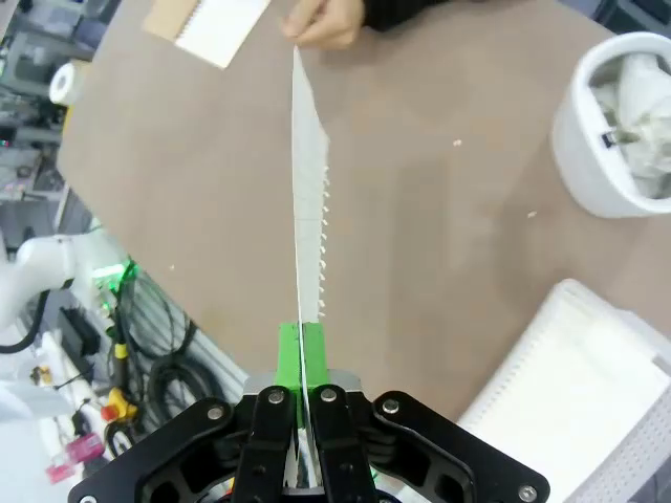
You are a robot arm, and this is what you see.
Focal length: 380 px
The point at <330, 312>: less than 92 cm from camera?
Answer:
Yep.
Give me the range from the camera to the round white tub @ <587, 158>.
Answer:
23.0 cm.
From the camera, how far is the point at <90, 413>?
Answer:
82.8 cm.
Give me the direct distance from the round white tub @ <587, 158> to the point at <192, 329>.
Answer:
71.0 cm.
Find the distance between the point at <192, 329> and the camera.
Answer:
71.7 cm.
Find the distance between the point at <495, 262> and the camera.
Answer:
36.3 cm.
